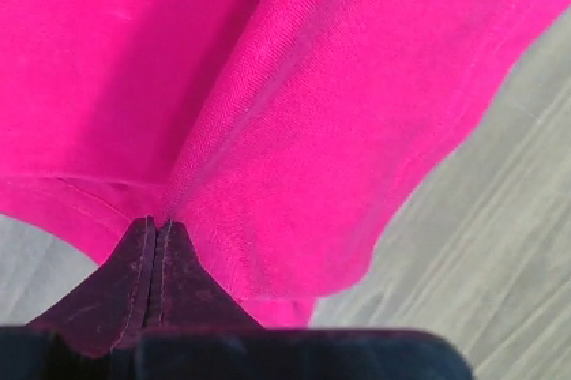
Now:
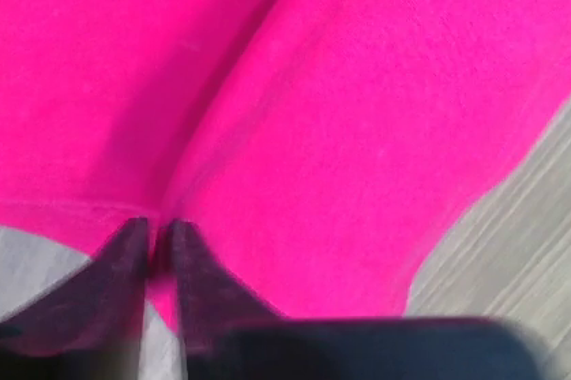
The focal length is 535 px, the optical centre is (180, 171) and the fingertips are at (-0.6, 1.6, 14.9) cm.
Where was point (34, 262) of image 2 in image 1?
out of view
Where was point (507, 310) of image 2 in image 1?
[451, 267]
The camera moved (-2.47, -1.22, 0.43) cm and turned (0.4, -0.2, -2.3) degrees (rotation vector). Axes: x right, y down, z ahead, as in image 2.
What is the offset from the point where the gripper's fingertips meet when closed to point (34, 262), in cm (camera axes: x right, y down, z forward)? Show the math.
In image 1: out of view, so can't triangulate
Estimated depth ≈ 21.5 cm
Right of the camera = (x - centre x) × depth / focal length = (34 - 180) × 21.5 / 535 = -5.9 cm
Down from the camera = (y - centre y) × depth / focal length = (262 - 171) × 21.5 / 535 = 3.7 cm
Offset = (right, down, depth) - fingertips = (-5.9, 3.7, 21.5) - (-0.6, 1.6, 14.9) = (-5.3, 2.1, 6.6) cm
Between the fingers? no
